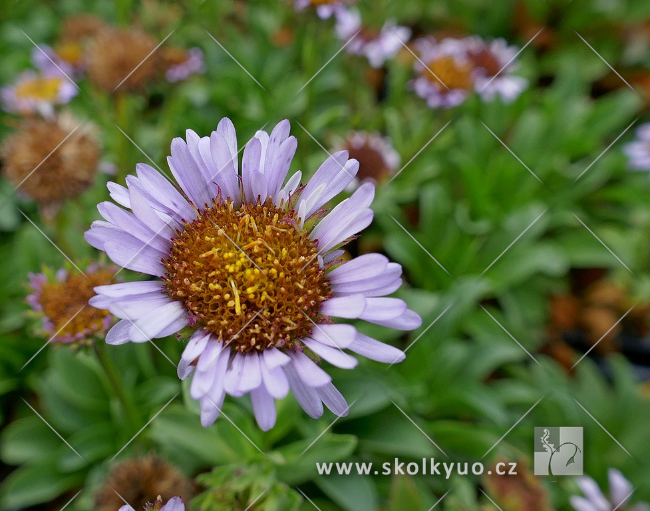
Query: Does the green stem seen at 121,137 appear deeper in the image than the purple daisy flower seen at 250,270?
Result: Yes.
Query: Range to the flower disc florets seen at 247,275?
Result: The depth is 9.0 centimeters.
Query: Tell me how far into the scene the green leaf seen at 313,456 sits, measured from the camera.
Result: I'd estimate 10.7 centimeters.
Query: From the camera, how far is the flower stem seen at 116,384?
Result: About 11.0 centimeters.
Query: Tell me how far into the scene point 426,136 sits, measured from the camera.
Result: 17.0 centimeters or so.
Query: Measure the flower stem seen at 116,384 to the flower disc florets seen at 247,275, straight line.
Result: I get 3.4 centimeters.
